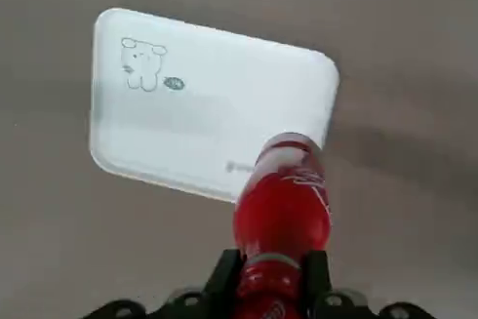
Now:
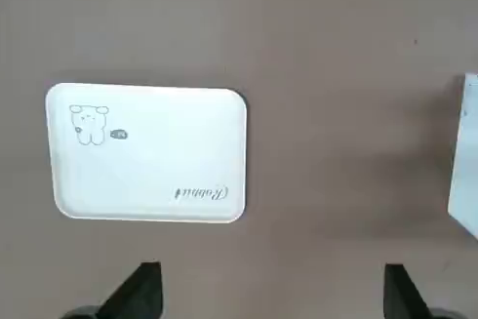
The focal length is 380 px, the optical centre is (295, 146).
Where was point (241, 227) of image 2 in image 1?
hidden
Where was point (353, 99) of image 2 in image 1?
[476, 98]
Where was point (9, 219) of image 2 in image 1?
[37, 156]
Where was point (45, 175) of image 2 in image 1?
[82, 114]
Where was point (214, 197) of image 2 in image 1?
hidden
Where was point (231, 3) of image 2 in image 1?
out of view
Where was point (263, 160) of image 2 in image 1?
[342, 150]
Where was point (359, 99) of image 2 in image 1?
out of view
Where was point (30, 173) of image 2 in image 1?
[66, 109]
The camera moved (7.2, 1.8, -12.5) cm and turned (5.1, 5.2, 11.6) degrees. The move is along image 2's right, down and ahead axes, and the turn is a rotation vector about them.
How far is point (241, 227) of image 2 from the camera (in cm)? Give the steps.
Match in image 1: hidden, so can't triangulate
Estimated depth ≈ 64.2 cm
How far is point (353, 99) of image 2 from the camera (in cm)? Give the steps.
Match in image 1: (476, 98)
Lens distortion: small
Corrected for the turn = (476, 98) rotated by (-5.1, -5.2, -11.6) degrees = (425, 103)
Disparity in x = 425 − 353 = 72 px
Pixels from centre = 425 − 295 = 130 px
Depth = (focal length × move right − pixels from centre × move ahead) ÷ disparity = (380 × 7.2 − 130 × (-12.5)) ÷ 72 = (2736 − (-1625)) ÷ 72 = 4361 ÷ 72 = 60.6 cm
